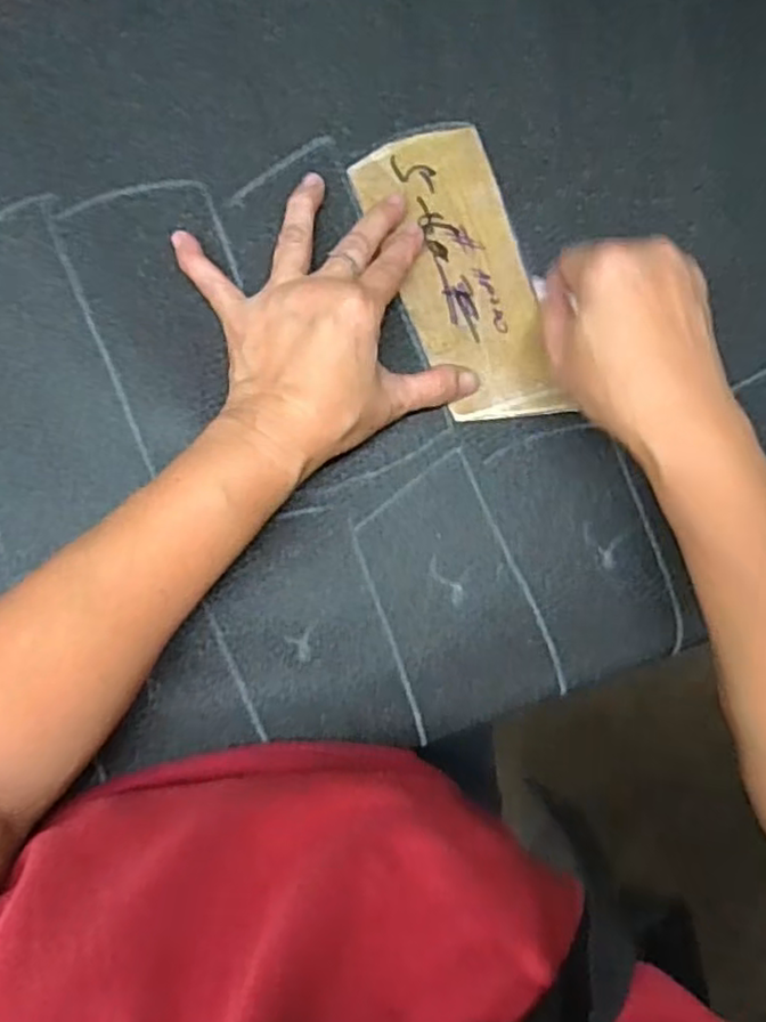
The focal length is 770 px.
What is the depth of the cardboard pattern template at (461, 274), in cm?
40.7
